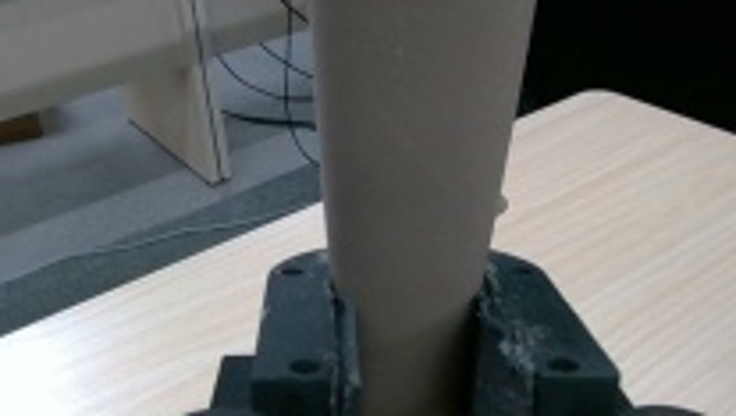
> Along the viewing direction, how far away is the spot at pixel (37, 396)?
Approximately 0.470 m.
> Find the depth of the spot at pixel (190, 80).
I'd estimate 2.159 m.
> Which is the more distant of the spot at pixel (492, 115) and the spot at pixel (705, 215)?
The farther one is the spot at pixel (705, 215).
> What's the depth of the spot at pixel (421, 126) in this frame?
Close to 0.079 m.
